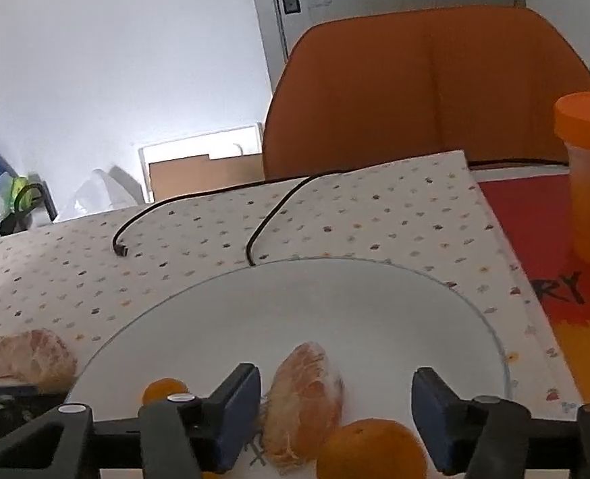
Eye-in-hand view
- Camera-wise, point x=532, y=262 or point x=344, y=98, which is closer?
= point x=532, y=262
- Find the depth of point x=472, y=205. [inches] Leave out the unit.
= 16.0
- what depth is point x=65, y=150 at
[inches] Leave out the unit.
= 72.0
- Calculate the distance from point x=344, y=98 to point x=532, y=262. [inches] Leave out the unit.
= 16.1
- What's the distance to point x=566, y=363 from the camera position in inches? Leave out the unit.
= 8.8
- distance from point x=130, y=32 to point x=226, y=214 in inches? Leave out the unit.
= 56.2
